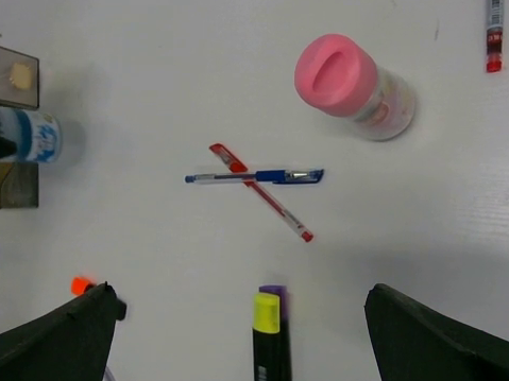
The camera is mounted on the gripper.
> Work out how far the gripper fingertips are from the yellow highlighter.
(A) 0.235 m (B) 0.373 m
A
> If the gripper moves 0.06 m in the direction it points, is it still short of the pink bottle, or not?
(A) Yes (B) No
A
> if the hand moves 0.08 m straight ahead, does it still fall short of the red pen located at (492,61)
(A) No (B) Yes
B
> The gripper must shift which way to line up with the pink bottle, left or right?
(A) right (B) left
A
> How far should the hand move laterally to line up with the red pen located at (492,61)?
(A) 0.175 m right (B) 0.175 m left
A
